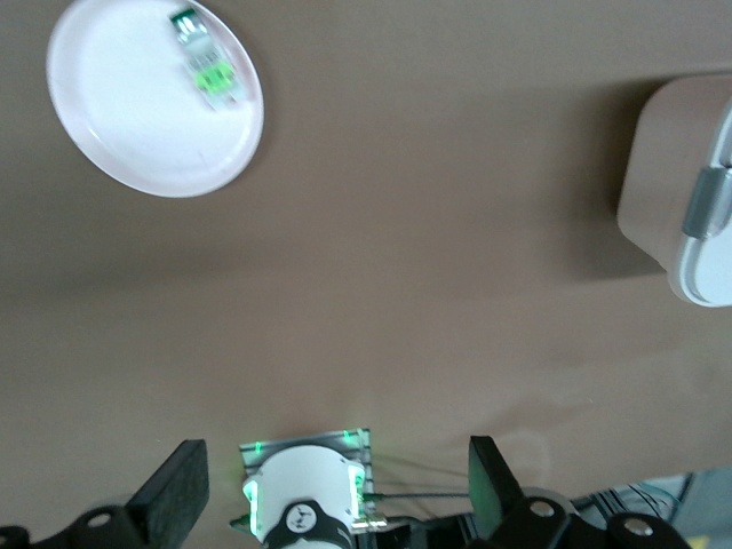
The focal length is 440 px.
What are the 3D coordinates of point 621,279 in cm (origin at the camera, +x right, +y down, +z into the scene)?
(35.5, 0.0, 62.0)

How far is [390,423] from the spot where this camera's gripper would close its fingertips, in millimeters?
539

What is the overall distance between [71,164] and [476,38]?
0.428m

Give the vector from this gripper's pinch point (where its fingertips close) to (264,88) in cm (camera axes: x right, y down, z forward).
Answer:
(-9.4, -25.2, 27.3)

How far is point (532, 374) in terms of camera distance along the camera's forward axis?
0.677m

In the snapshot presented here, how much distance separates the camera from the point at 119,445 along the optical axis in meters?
0.615

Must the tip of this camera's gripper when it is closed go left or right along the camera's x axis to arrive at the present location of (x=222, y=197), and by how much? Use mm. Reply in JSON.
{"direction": "left", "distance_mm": 149}

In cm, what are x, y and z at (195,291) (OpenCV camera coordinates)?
(-20.8, 1.4, 52.6)

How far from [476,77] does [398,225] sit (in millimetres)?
180

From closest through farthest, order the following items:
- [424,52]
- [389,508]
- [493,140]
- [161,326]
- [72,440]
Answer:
[424,52] < [493,140] < [161,326] < [72,440] < [389,508]

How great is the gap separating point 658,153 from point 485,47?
0.217 meters

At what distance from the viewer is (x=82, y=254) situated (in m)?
0.484

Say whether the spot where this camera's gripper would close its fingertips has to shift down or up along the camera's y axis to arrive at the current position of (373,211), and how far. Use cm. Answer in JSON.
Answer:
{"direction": "up", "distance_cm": 14.2}

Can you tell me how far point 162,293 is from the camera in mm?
521

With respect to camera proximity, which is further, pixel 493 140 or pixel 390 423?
pixel 390 423

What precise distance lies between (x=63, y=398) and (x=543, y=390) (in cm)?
68.2

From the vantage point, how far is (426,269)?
562 millimetres

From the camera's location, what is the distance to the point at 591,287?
61.9 centimetres

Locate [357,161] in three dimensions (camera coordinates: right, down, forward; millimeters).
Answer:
(-13, -129, 486)

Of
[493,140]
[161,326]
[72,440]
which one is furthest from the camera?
[72,440]

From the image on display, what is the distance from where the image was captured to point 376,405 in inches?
25.82

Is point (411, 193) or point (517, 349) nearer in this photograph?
point (411, 193)

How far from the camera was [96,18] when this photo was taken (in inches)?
15.14

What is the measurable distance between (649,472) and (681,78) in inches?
28.54

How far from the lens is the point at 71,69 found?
0.397 meters

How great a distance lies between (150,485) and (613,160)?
0.582 metres

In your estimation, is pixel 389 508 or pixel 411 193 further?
pixel 389 508
